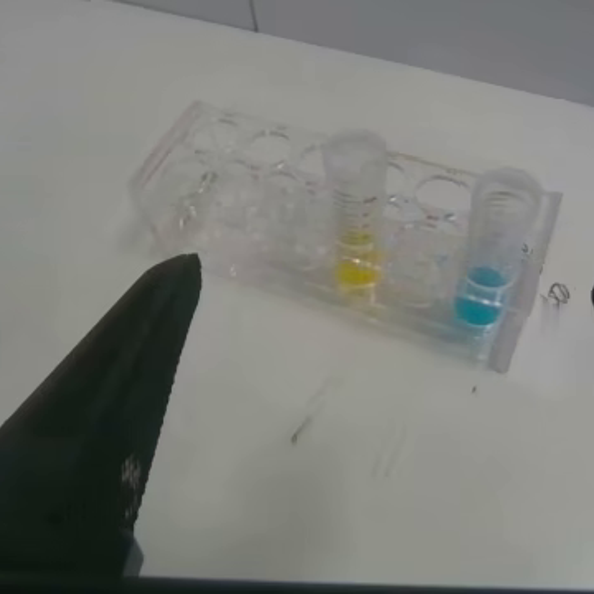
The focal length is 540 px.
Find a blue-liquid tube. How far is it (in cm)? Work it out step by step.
Location: (507, 192)
Endpoints: (468, 240), (523, 257)
Size in the image = sqrt((523 - 468)^2 + (257 - 240)^2) = 58 px
Actual size: about 2.8 cm
Distance = focal length * actual size / size in the image = 540 * 2.8 / 58 = 26.1 cm
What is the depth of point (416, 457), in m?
0.295
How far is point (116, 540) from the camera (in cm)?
8.3
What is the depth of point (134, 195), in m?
0.403
